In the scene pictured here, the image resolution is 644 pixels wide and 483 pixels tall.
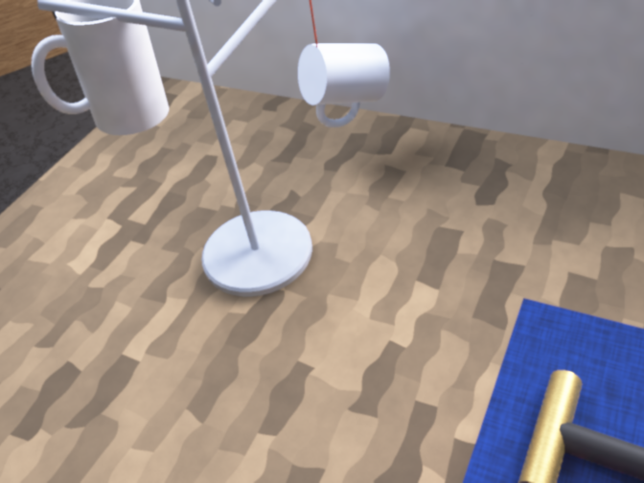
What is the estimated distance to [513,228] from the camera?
28.98 inches

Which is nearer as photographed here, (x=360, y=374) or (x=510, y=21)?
(x=360, y=374)

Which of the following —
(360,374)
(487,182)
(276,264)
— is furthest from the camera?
(487,182)

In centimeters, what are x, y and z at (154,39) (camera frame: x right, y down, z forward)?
(-26.5, -32.0, 102.8)

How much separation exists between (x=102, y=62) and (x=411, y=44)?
1.361ft

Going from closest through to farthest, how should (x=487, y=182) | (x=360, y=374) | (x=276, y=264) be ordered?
(x=360, y=374) → (x=276, y=264) → (x=487, y=182)

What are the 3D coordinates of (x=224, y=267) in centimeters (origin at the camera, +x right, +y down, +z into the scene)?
(-11.0, 3.0, 73.4)

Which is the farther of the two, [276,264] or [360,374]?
[276,264]

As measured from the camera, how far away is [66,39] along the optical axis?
56.3cm

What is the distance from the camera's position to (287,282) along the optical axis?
0.72 metres

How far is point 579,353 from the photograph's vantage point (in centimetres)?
61.2

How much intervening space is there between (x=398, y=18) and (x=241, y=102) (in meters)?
0.29

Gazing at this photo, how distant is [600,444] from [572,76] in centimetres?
43.7

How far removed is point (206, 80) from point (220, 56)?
1.10 inches

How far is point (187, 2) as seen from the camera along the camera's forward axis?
1.763 ft

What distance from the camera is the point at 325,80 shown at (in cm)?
72.4

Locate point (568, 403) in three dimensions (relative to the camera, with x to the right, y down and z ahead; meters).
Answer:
(0.210, 0.138, 0.552)

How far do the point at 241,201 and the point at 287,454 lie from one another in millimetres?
265

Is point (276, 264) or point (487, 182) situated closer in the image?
point (276, 264)

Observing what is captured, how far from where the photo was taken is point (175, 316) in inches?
28.01

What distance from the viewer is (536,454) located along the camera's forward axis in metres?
0.52

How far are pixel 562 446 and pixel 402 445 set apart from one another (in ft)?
0.44

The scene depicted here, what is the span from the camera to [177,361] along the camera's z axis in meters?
0.67
